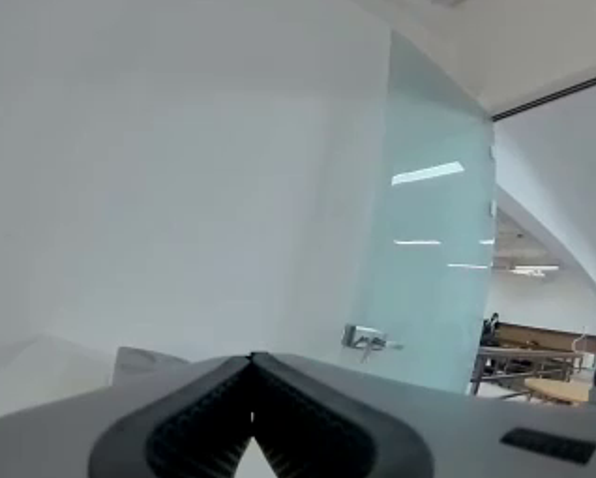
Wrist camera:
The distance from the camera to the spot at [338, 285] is 1.022 m.
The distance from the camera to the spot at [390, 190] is 1.124 m.
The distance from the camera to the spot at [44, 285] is 0.606 m.
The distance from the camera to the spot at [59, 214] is 0.628 m.
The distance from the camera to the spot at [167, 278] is 0.771 m.
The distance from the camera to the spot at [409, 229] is 1.158 m.
